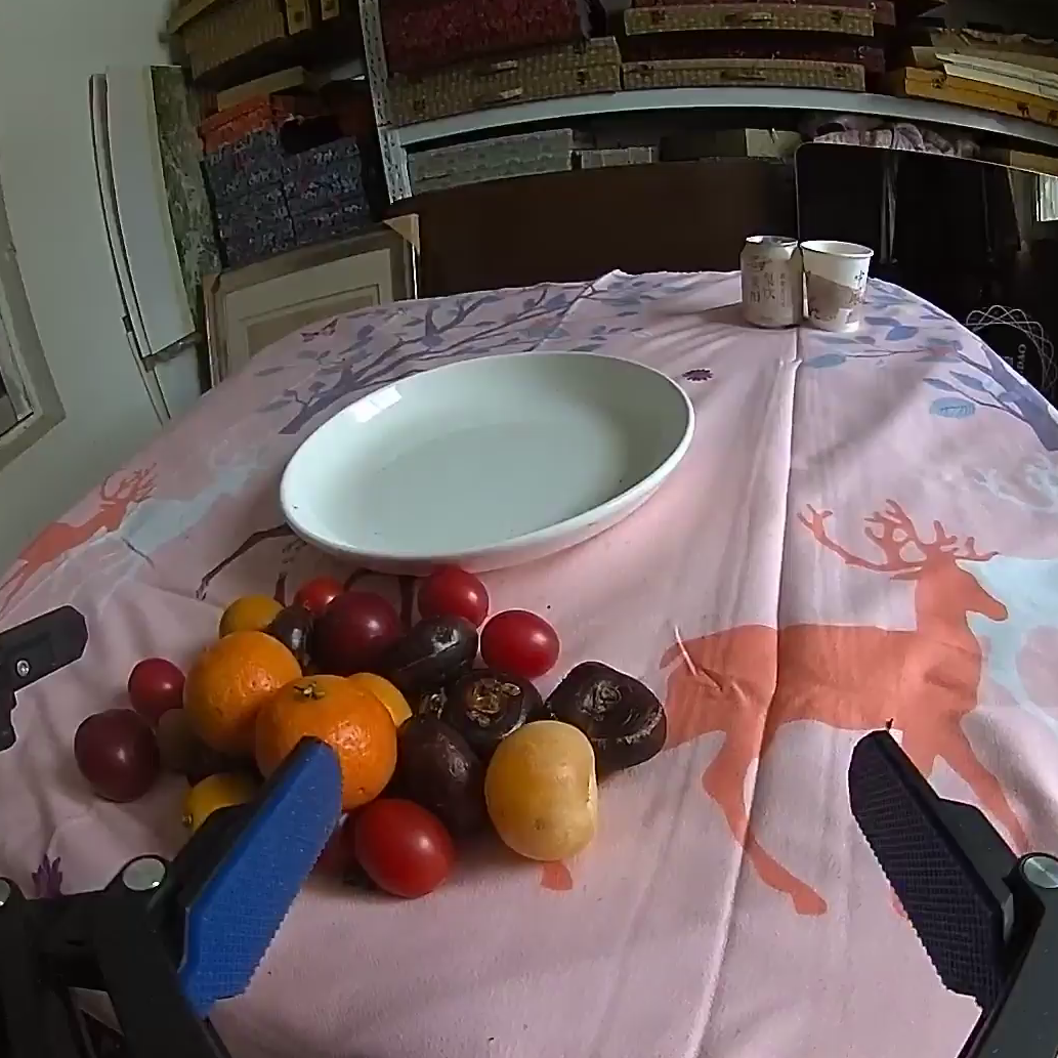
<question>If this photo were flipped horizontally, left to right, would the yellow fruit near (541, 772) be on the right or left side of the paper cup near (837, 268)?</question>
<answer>right</answer>
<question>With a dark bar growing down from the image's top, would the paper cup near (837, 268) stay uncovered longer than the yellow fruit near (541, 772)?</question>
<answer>no</answer>
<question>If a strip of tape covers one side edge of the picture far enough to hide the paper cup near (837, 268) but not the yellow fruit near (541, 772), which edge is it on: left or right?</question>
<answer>right</answer>
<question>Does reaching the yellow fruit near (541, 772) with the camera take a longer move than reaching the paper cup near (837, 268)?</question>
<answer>no</answer>
